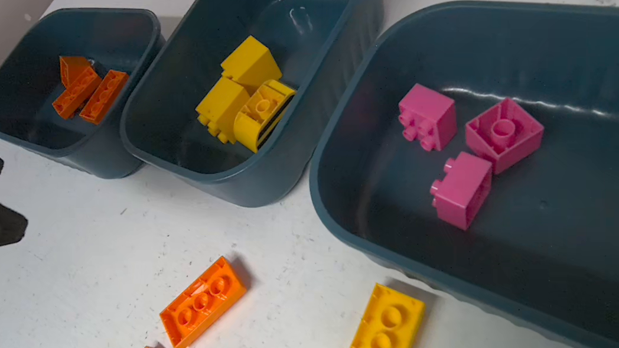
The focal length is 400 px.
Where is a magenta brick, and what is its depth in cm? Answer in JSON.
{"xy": [426, 117], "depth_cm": 26.2}
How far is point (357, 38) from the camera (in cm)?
30.8
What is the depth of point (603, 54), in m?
0.223
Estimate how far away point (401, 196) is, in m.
0.277
